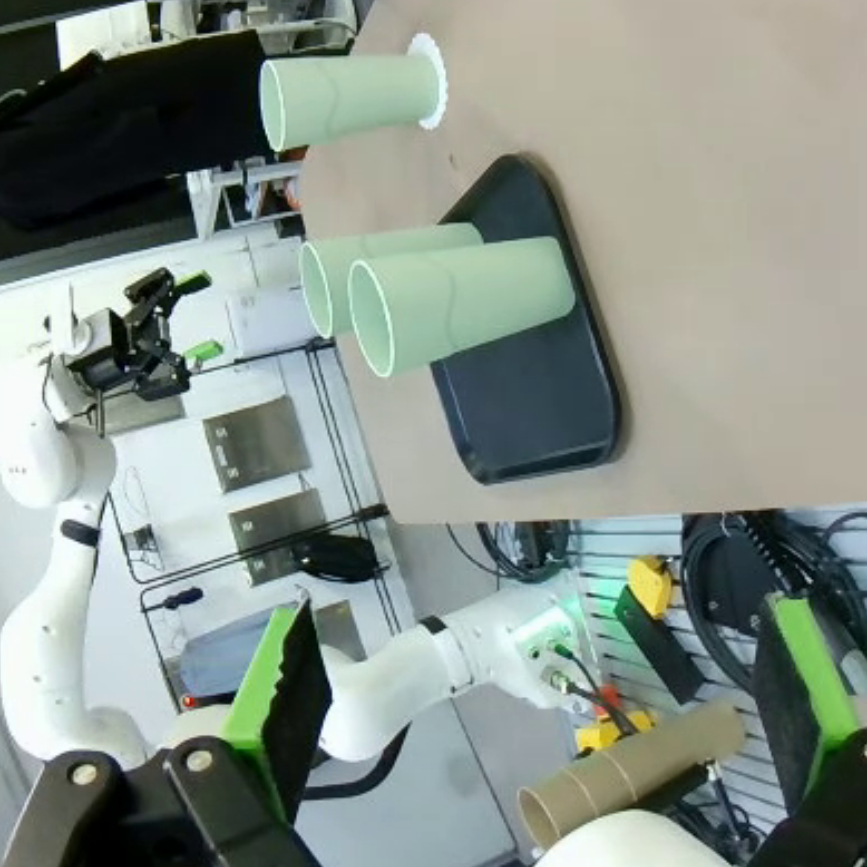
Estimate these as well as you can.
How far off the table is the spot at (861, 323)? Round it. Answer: around 0 cm
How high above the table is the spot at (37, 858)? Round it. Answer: around 37 cm
